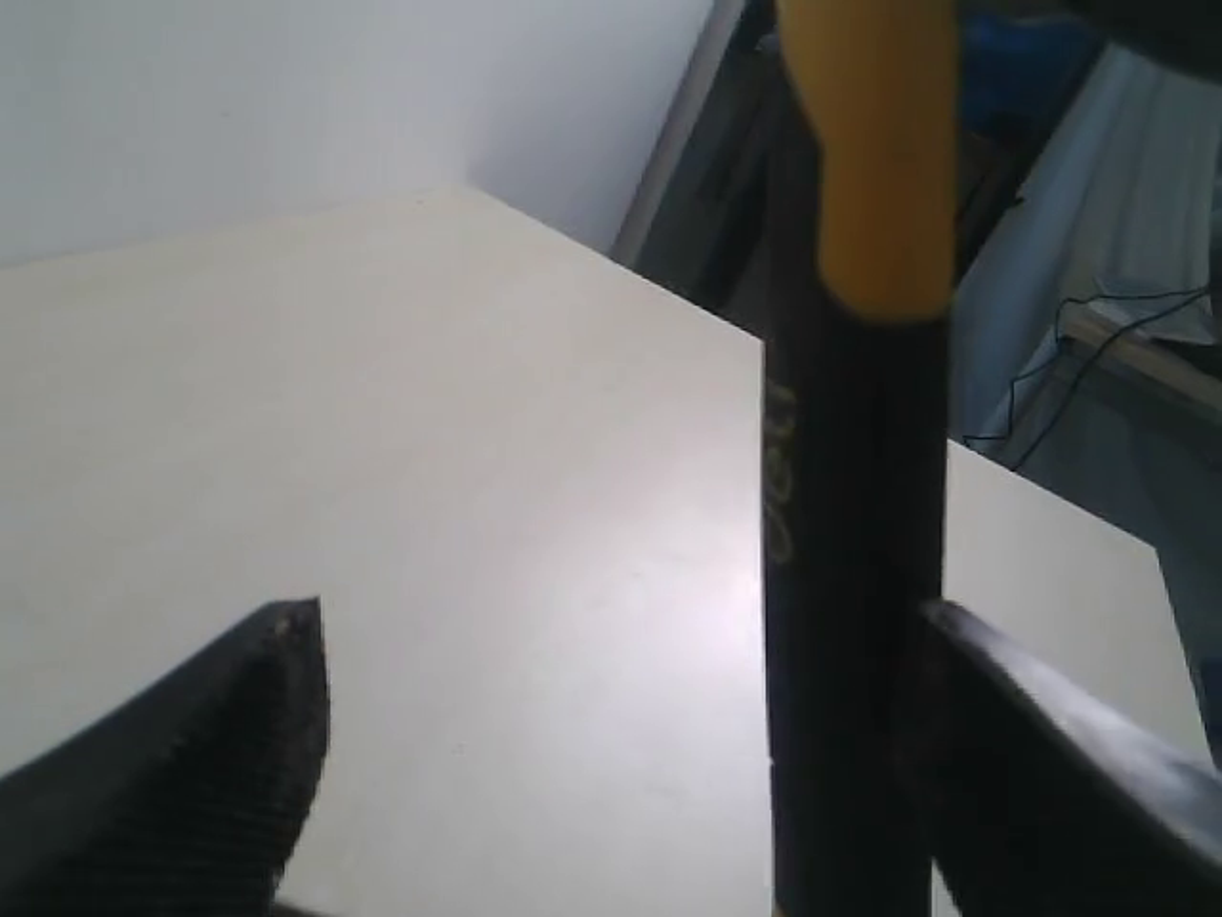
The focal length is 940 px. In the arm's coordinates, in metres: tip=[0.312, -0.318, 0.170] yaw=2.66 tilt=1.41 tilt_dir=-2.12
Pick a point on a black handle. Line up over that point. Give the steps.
Black handle: at (852, 633)
Going straight down, the gripper lands: below the image
Offset right in the image: about 0.019 m
Offset up in the image: about -0.007 m, after correcting for the viewing angle (in raw pixels, the point is above the landing spot)
Image right, in the arm's axes = (cos(yaw), sin(yaw)) = (cos(2.66), sin(2.66)) = (-0.886, 0.463)
Image up, in the arm's axes = (-sin(yaw), cos(yaw)) = (-0.463, -0.886)
Move = offset right * image right + offset up * image up = 0.019 * (-0.886, 0.463) + (-0.007) * (-0.463, -0.886) = (-0.014, 0.015) m
Goal = tip + move = (0.312, -0.318) + (-0.014, 0.015) = (0.298, -0.303) m
Distance to move = sqrt((-0.014)^2 + 0.015^2) = 0.021 m
Already lined up (within 0.02 m)? 0.021 >= 0.02, so no
